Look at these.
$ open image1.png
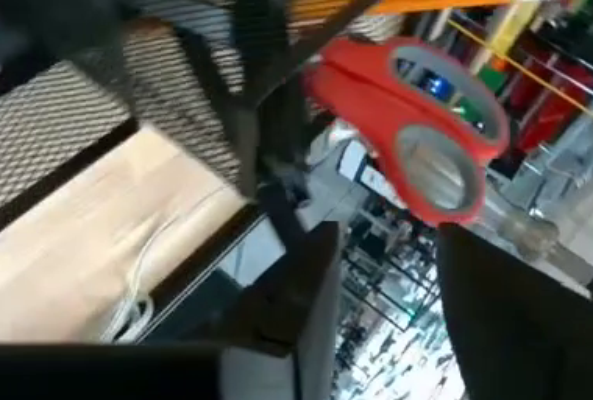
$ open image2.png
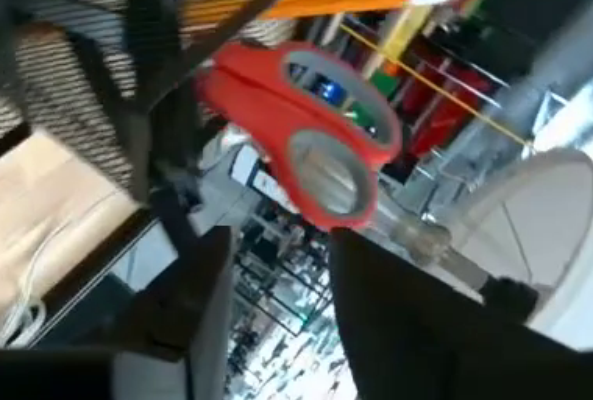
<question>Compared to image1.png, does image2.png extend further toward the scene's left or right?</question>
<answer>right</answer>
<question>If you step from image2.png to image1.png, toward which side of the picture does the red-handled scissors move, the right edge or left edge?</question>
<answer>right edge</answer>
